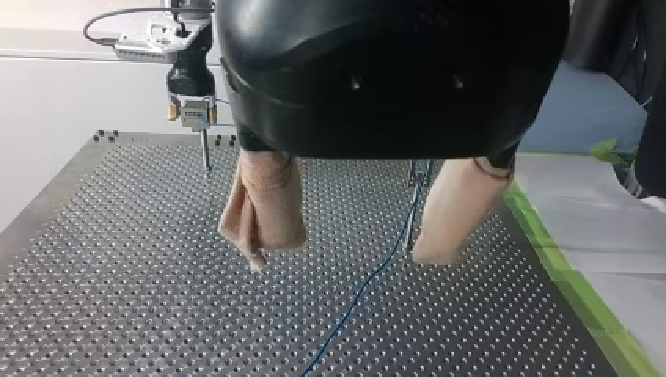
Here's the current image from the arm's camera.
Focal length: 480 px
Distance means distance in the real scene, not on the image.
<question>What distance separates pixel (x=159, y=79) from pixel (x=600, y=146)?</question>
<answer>My estimate is 116.7 centimetres.</answer>
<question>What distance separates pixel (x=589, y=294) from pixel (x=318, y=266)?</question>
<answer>My estimate is 37.5 centimetres.</answer>
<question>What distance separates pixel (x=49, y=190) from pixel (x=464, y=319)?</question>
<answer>My estimate is 69.1 centimetres.</answer>
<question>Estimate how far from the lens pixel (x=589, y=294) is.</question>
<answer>Depth: 65.6 centimetres.</answer>
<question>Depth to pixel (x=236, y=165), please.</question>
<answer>Depth: 92.1 centimetres.</answer>
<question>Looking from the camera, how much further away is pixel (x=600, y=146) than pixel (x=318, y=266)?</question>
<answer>Pixel (x=600, y=146) is 44.9 centimetres farther back.</answer>
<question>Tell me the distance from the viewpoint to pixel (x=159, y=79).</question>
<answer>About 136.0 centimetres from the camera.</answer>
